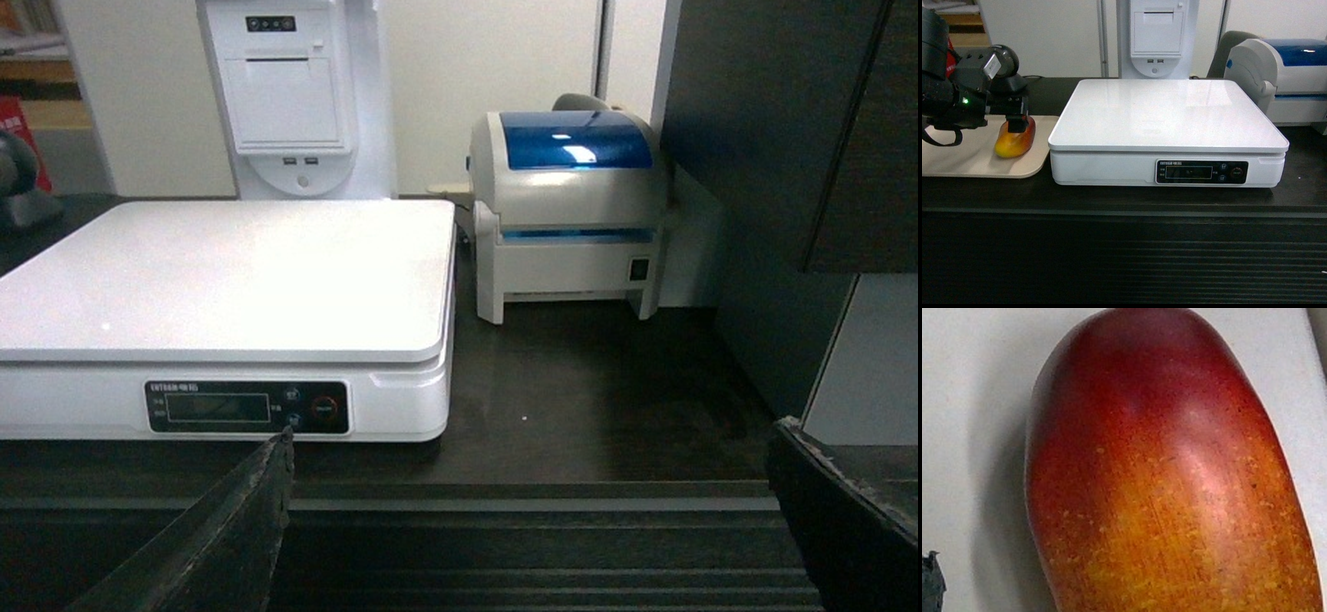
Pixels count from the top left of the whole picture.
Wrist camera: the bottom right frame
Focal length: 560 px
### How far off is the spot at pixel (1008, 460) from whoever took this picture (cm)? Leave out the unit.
17

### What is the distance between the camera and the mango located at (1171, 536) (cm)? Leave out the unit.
11

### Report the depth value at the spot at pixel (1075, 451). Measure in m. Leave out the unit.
0.11

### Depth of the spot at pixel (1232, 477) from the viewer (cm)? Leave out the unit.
11

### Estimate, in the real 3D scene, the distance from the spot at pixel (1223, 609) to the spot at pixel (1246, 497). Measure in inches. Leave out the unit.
1

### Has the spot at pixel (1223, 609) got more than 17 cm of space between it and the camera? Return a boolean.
False

